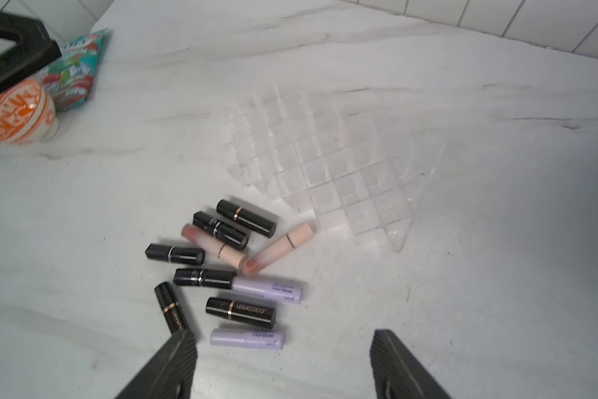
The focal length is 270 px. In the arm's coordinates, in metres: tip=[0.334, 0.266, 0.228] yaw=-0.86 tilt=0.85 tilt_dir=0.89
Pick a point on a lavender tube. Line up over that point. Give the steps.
Lavender tube: at (242, 338)
Where the gripper would land: (324, 316)
Offset right in the image: about -0.091 m
Offset up in the image: about -0.022 m
Image right, in the arm's axes = (cos(yaw), sin(yaw)) = (cos(-0.86), sin(-0.86)) = (0.652, -0.758)
Image up, in the arm's axes = (-sin(yaw), cos(yaw)) = (0.758, 0.652)
Move = offset right * image right + offset up * image up = -0.091 * (0.652, -0.758) + (-0.022) * (0.758, 0.652) = (-0.076, 0.055) m
Goal = tip + move = (0.334, 0.266) + (-0.076, 0.055) = (0.258, 0.321) m
Length of the move = sqrt((-0.076)^2 + 0.055^2) = 0.094 m
Lined up already (within 0.02 m)? 0.094 >= 0.02, so no
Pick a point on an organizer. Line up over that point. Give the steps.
Organizer: at (346, 165)
Where the gripper would land: (324, 316)
Offset right in the image: about 0.035 m
Offset up in the image: about 0.165 m
Image right, in the arm's axes = (cos(yaw), sin(yaw)) = (cos(-0.86), sin(-0.86)) = (0.652, -0.758)
Image up, in the arm's axes = (-sin(yaw), cos(yaw)) = (0.758, 0.652)
Move = offset right * image right + offset up * image up = 0.035 * (0.652, -0.758) + 0.165 * (0.758, 0.652) = (0.148, 0.081) m
Goal = tip + move = (0.334, 0.266) + (0.148, 0.081) = (0.482, 0.347) m
Length of the move = sqrt(0.148^2 + 0.081^2) = 0.169 m
Lined up already (within 0.02 m)? 0.169 >= 0.02, so no
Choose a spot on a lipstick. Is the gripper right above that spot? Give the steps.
Lipstick: at (207, 278)
Where the gripper would land: (324, 316)
Offset right in the image: about -0.137 m
Offset up in the image: about 0.037 m
Image right, in the arm's axes = (cos(yaw), sin(yaw)) = (cos(-0.86), sin(-0.86)) = (0.652, -0.758)
Image up, in the arm's axes = (-sin(yaw), cos(yaw)) = (0.758, 0.652)
Move = offset right * image right + offset up * image up = -0.137 * (0.652, -0.758) + 0.037 * (0.758, 0.652) = (-0.061, 0.128) m
Goal = tip + move = (0.334, 0.266) + (-0.061, 0.128) = (0.273, 0.394) m
Length of the move = sqrt((-0.061)^2 + 0.128^2) = 0.142 m
Lined up (within 0.02 m)? 0.142 >= 0.02, so no
